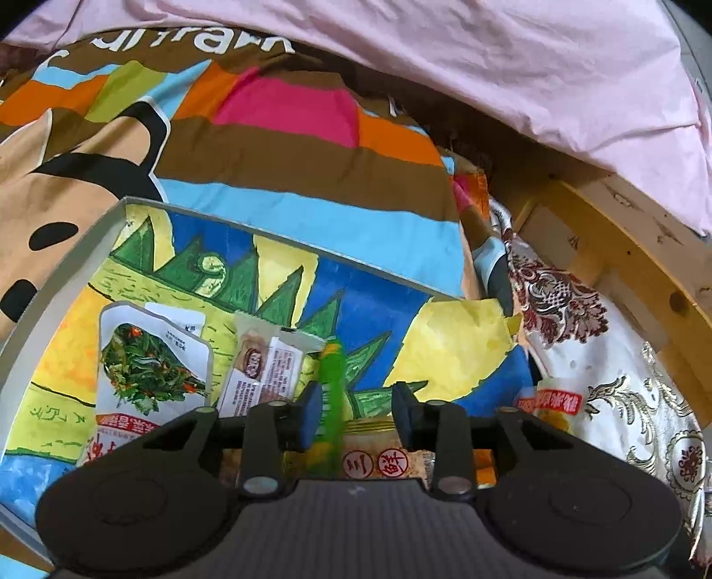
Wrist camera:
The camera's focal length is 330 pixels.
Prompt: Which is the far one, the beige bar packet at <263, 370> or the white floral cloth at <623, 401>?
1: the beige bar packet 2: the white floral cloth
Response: 2

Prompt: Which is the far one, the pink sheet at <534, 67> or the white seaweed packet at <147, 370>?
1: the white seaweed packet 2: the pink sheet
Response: 2

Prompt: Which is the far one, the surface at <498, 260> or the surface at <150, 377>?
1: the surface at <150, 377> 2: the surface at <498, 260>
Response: 2

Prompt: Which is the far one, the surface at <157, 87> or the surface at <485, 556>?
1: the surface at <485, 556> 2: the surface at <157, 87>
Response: 2

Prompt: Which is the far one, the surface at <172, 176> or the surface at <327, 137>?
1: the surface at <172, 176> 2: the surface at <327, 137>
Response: 2

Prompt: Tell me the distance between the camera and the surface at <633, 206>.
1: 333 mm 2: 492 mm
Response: 1

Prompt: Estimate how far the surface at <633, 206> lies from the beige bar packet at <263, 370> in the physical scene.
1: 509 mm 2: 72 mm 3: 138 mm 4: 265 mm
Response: 1

